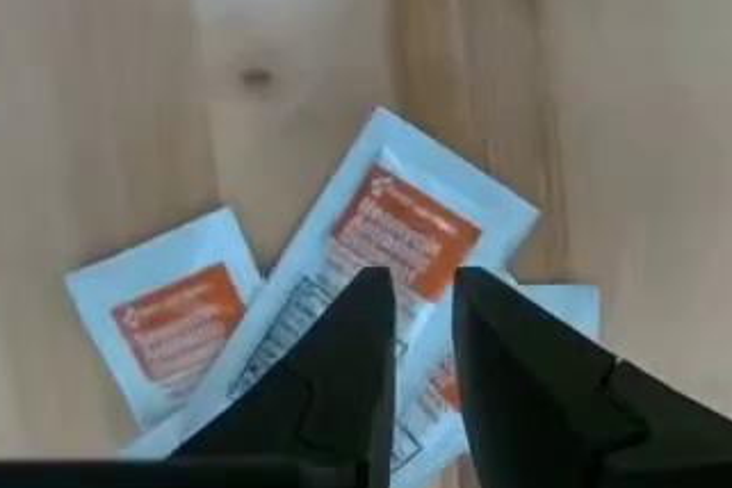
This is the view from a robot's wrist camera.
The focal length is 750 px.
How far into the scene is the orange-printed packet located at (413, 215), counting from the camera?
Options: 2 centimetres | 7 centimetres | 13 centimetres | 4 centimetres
13 centimetres
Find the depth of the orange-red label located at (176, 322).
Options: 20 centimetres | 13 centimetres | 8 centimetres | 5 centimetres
13 centimetres
